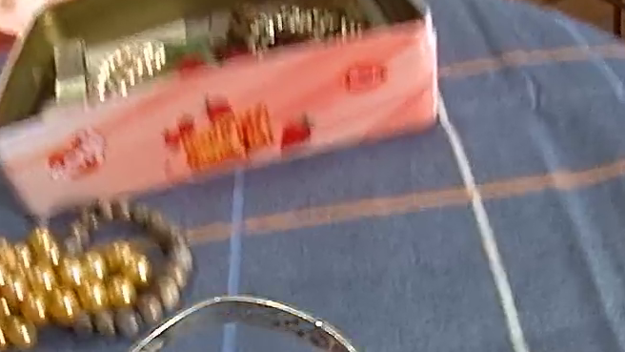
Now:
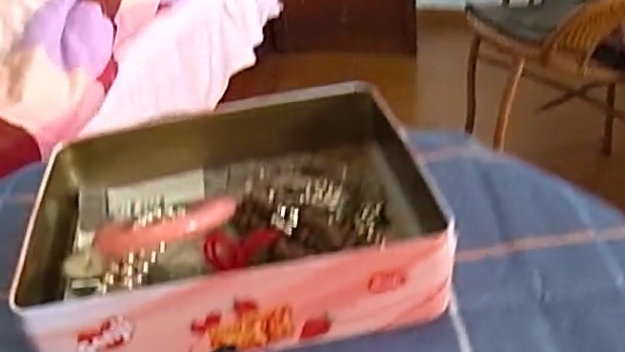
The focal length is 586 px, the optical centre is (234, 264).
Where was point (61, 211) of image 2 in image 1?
[44, 74]
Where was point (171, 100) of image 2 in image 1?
hidden
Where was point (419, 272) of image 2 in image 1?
[399, 66]
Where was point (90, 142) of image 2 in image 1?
[69, 4]
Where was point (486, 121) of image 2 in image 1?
hidden
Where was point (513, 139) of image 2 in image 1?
hidden
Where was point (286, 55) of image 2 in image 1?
out of view
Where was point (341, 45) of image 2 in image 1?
out of view
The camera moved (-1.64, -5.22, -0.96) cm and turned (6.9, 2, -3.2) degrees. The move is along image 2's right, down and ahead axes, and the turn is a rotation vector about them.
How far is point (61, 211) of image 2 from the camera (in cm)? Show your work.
In image 1: (44, 74)
Lens distortion: too large to triangulate
Depth ≈ 33.0 cm
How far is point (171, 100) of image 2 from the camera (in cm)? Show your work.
In image 1: hidden, so can't triangulate
Depth ≈ 122.9 cm
